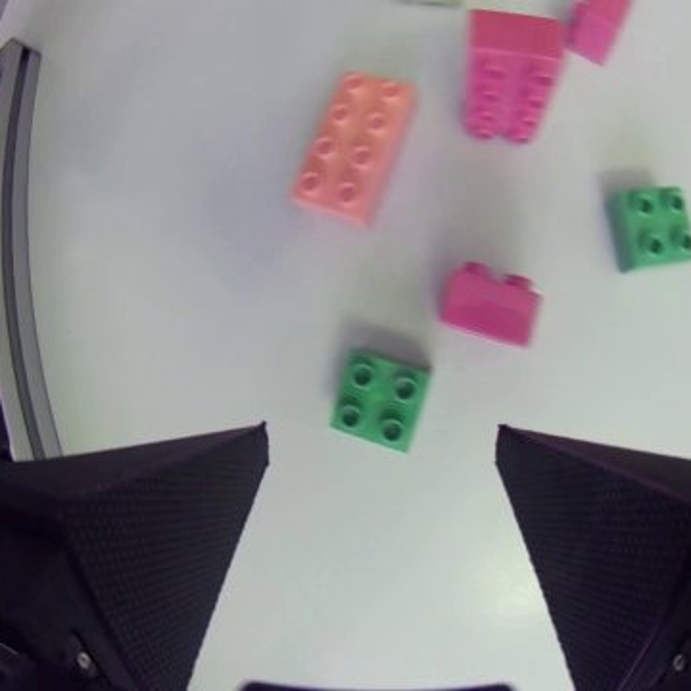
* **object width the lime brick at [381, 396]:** 3.0 cm
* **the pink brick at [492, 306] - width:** 1.9 cm
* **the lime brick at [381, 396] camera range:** 15.8 cm
